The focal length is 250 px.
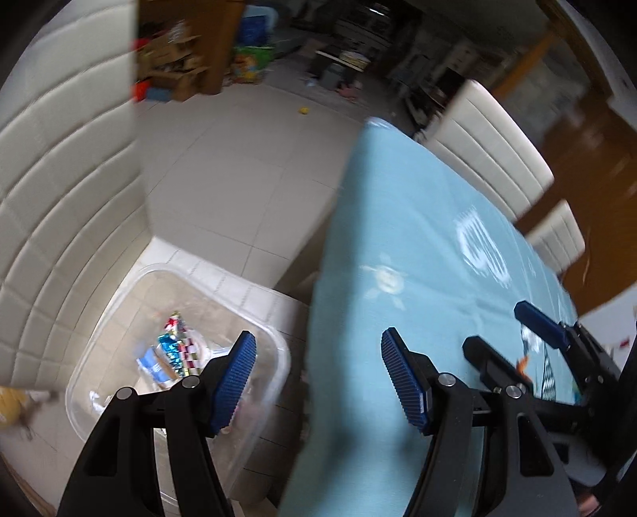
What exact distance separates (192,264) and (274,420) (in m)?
0.336

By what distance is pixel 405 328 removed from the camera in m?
0.183

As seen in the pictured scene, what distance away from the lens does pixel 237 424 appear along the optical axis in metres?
0.310

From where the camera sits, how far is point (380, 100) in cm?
290.5

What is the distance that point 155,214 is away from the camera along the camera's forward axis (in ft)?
2.957

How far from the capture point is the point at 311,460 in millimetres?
135

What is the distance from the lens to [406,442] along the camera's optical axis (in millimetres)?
139

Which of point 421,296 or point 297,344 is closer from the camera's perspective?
point 421,296

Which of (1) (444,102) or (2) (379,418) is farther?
(1) (444,102)

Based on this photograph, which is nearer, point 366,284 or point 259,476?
point 366,284

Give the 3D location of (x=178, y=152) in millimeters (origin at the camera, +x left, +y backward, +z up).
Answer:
(784, -1085, 656)

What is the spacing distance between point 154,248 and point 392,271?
1.489 ft

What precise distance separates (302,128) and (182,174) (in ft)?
3.317

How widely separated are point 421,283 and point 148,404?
0.220 meters

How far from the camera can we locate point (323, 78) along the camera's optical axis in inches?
86.22

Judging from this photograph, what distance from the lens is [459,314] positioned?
0.219 metres

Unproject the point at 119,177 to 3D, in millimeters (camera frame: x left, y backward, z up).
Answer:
(266, -228, 125)
